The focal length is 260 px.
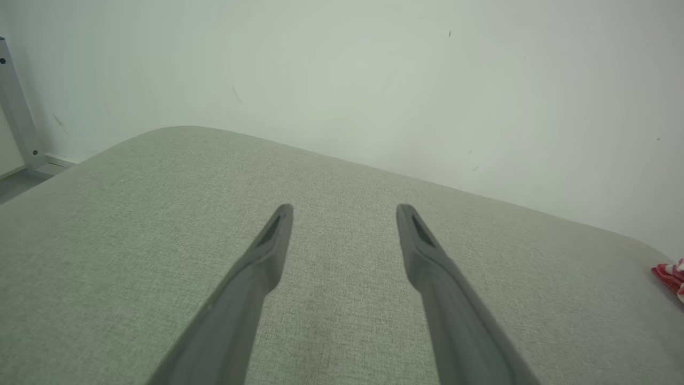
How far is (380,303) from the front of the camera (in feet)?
0.678

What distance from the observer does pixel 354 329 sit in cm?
18.6

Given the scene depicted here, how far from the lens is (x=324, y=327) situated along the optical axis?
0.183 meters

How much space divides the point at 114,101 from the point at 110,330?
0.632m

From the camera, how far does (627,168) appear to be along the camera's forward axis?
1.905 ft

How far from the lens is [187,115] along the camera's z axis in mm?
581

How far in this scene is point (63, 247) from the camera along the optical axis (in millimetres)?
190

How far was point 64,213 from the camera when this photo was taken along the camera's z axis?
0.719 ft

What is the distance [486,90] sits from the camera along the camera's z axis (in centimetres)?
52.2

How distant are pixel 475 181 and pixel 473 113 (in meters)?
0.166

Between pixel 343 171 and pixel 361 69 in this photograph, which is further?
pixel 361 69

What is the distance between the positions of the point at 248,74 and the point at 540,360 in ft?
1.998

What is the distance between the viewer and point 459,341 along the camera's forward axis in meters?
0.057

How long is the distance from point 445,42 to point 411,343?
0.508m

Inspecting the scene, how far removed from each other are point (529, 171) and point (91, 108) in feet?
3.411

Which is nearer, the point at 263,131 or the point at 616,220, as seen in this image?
the point at 263,131

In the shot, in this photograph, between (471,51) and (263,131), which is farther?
(263,131)

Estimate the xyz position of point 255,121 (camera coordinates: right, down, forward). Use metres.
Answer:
(-0.193, -0.145, 0.579)

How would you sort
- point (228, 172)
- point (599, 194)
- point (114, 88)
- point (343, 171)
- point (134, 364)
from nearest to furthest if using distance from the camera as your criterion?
point (134, 364) < point (228, 172) < point (343, 171) < point (114, 88) < point (599, 194)

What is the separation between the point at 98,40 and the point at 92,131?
22.1cm

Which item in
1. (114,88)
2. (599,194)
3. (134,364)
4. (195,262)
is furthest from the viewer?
(599,194)

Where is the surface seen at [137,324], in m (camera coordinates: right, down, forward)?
(-0.129, 0.088, 0.159)

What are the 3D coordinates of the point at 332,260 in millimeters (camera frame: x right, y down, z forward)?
(-8, 66, 232)
